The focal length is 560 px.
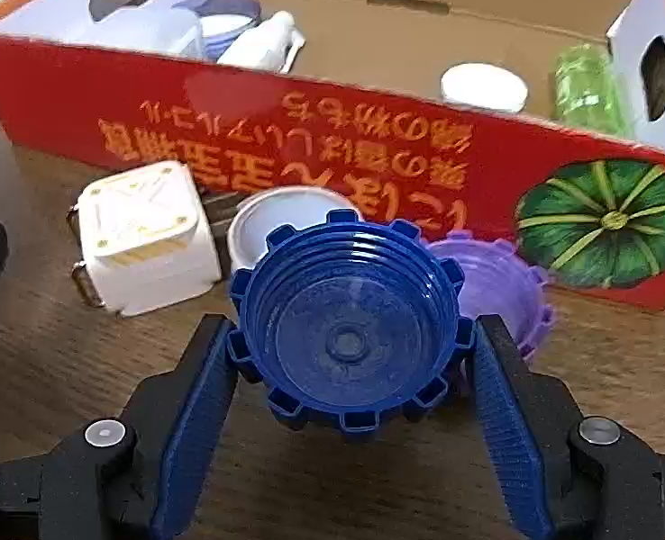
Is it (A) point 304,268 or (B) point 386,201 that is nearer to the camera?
(A) point 304,268

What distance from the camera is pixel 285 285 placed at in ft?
0.410

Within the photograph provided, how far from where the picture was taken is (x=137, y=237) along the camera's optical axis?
168 millimetres

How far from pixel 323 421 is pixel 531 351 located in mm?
75

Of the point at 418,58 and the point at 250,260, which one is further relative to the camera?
the point at 418,58

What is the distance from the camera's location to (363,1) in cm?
35.0

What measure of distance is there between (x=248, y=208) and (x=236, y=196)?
0.68 inches

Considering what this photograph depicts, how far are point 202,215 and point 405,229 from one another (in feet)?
0.246

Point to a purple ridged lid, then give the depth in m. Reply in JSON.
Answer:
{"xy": [496, 283], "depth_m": 0.168}

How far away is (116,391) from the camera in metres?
0.168

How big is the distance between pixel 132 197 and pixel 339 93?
0.262 ft

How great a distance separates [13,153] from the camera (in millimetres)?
252

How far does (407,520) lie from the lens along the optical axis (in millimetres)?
141

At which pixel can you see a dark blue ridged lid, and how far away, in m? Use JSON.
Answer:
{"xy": [350, 337], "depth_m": 0.125}

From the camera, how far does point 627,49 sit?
10.48 inches

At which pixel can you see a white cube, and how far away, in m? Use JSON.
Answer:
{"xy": [145, 242], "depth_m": 0.166}

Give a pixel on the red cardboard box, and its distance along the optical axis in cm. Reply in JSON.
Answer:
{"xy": [361, 148], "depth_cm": 16.9}

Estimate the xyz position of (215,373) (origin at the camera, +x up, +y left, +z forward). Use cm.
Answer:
(-2.0, 2.2, 10.2)

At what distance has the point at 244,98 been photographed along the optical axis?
0.170 m

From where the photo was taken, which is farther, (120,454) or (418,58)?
(418,58)

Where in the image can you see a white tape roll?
(285, 215)

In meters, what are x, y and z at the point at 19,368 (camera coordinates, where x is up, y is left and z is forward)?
(-0.039, 0.110, 0.172)
